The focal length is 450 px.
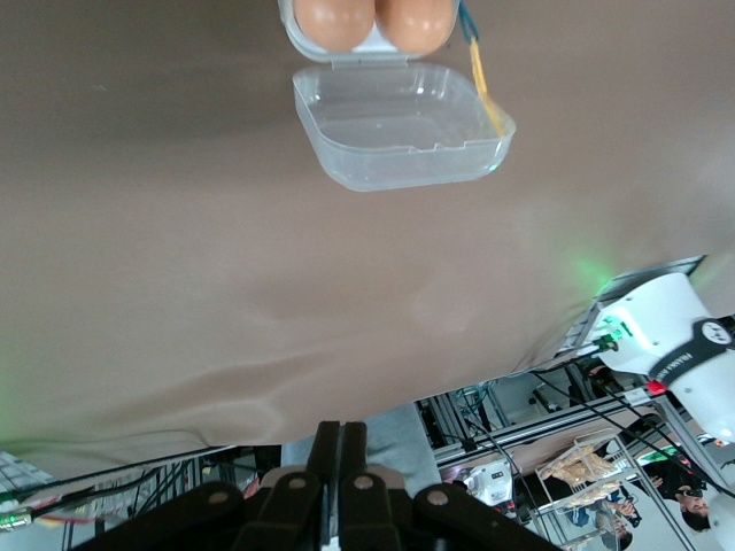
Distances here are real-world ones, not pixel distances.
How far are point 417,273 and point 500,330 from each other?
274mm

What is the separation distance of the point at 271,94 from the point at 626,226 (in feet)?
1.69

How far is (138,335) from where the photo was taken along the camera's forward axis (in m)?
0.46

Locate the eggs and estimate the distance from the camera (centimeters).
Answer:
(416, 21), 25.4 centimeters

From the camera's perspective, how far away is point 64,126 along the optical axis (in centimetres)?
27.9

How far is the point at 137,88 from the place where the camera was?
0.905ft

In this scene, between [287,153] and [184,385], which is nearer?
[287,153]

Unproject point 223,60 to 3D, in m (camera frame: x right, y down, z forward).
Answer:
(-0.093, -0.139, 0.278)

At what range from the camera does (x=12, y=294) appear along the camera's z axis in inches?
14.38

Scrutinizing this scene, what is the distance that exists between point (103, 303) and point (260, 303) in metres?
0.15

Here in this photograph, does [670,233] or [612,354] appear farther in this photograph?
[612,354]

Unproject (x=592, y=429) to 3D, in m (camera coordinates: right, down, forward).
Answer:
(0.773, 0.523, 1.546)

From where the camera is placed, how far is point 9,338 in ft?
1.32

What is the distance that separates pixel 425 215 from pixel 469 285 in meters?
0.17

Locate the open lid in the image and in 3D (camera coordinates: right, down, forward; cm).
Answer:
(402, 124), at (2.1, -10.6, 30.2)

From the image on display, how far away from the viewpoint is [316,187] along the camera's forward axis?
0.38m

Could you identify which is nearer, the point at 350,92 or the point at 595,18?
the point at 350,92

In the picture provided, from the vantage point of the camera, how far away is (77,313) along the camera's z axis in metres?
0.41

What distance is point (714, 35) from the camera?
1.281ft
